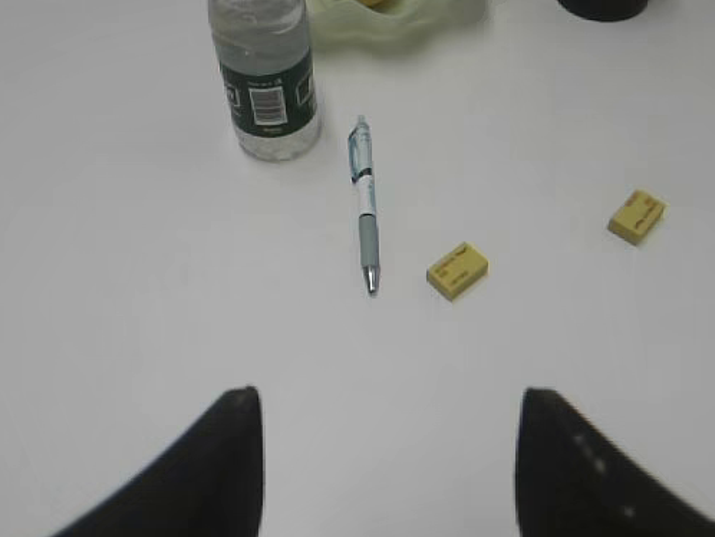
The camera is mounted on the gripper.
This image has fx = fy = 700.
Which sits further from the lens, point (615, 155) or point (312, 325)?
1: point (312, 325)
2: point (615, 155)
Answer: 2
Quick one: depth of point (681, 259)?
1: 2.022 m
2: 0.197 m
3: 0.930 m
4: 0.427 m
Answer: 4
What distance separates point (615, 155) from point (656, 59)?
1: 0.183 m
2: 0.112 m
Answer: 2
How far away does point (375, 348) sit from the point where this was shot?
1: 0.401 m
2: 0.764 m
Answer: 1
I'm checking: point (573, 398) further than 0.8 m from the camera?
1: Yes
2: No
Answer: 2
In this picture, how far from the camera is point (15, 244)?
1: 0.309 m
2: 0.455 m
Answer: 2
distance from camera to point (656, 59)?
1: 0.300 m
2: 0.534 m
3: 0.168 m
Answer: 2
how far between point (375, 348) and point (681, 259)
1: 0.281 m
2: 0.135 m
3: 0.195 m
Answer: 3
